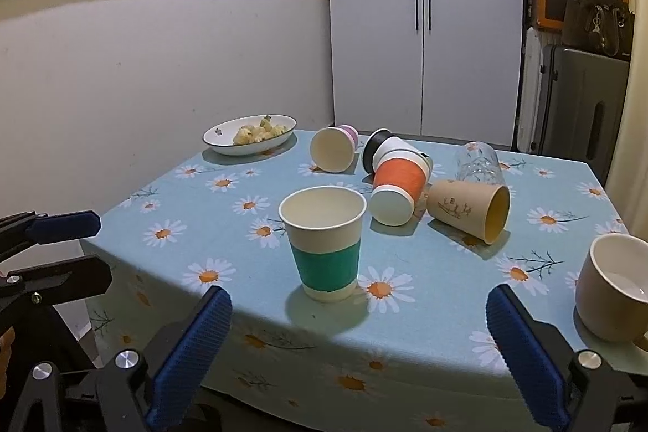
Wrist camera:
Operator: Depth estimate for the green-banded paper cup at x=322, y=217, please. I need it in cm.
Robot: 32
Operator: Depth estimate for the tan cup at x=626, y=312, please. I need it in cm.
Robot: 20
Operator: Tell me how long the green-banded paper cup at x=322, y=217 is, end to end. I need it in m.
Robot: 0.11
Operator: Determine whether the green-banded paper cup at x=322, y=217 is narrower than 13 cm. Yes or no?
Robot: Yes.
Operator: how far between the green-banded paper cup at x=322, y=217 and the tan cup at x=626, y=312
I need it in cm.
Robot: 29
